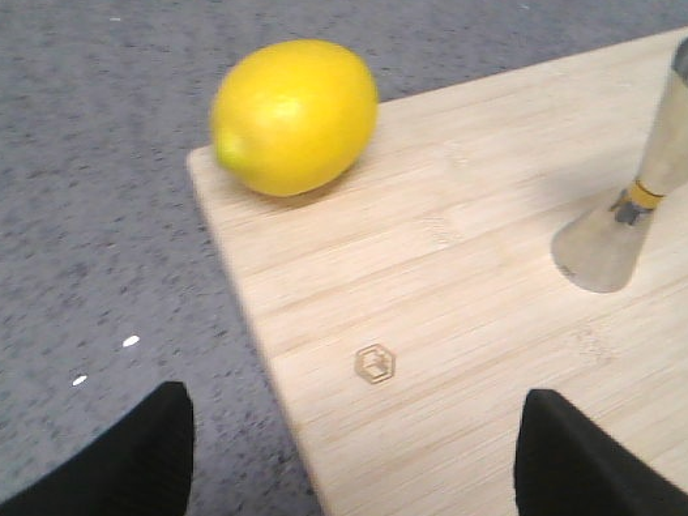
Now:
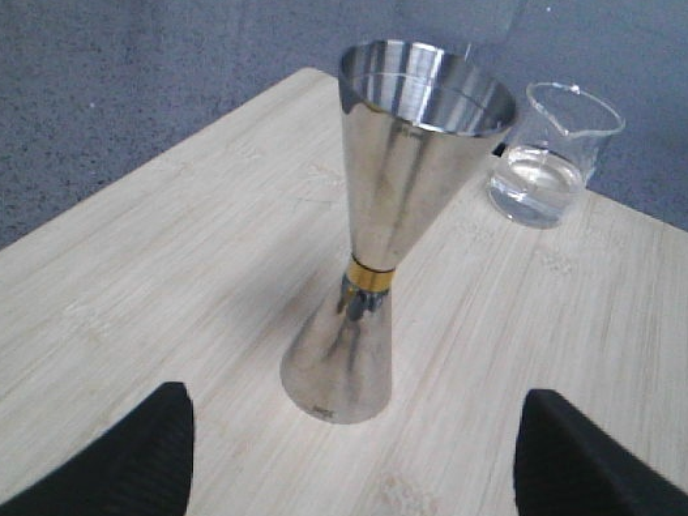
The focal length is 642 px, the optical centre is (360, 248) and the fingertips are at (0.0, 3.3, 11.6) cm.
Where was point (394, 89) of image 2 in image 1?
out of view
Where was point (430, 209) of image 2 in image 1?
out of view
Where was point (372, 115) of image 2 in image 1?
[681, 86]
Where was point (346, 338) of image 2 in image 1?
[605, 230]
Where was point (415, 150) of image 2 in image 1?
out of view
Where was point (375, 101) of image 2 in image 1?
out of view
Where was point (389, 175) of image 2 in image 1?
[672, 128]
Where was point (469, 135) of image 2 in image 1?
out of view
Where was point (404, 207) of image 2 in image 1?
[683, 154]
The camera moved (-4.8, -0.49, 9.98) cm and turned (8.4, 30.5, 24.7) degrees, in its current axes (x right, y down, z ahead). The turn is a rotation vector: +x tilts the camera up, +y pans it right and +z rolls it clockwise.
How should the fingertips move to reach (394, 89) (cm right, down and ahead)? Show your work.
Same point in image 1: out of view, so can't triangulate
Depth by eye: about 18.0 cm
Right of the camera = (x - centre x) * depth / focal length = (394 - 360) * 18.0 / 642 = 1.0 cm
Down from the camera = (y - centre y) * depth / focal length = (89 - 248) * 18.0 / 642 = -4.5 cm
From the fingertips = (right, down, depth) - fingertips = (1.0, -4.5, 18.0) - (0.0, 3.3, 11.6) = (1.0, -7.8, 6.4) cm
Between the fingers? no
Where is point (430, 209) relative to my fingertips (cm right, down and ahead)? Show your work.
Same point in image 1: out of view, so can't triangulate
Depth by eye: about 17.0 cm
Right of the camera = (x - centre x) * depth / focal length = (430 - 360) * 17.0 / 642 = 1.9 cm
Down from the camera = (y - centre y) * depth / focal length = (209 - 248) * 17.0 / 642 = -1.0 cm
From the fingertips = (right, down, depth) - fingertips = (1.9, -1.0, 17.0) - (0.0, 3.3, 11.6) = (1.9, -4.3, 5.4) cm
Between the fingers? no
